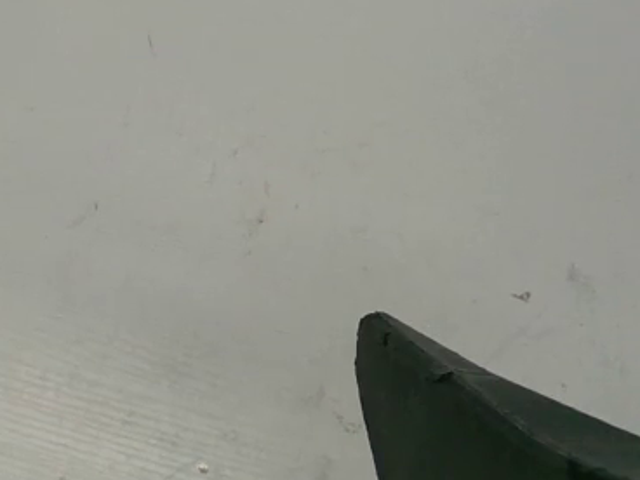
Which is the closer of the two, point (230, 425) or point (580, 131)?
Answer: Point (230, 425).
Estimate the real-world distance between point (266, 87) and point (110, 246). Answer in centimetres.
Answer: Around 14.6 cm.
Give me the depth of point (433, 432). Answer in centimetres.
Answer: Around 11.2 cm.
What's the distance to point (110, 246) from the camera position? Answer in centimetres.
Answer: Around 41.5 cm.
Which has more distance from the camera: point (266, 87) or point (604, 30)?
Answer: Point (604, 30).
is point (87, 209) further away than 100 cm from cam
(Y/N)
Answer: N.
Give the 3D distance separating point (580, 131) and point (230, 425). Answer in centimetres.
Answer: Around 30.1 cm.
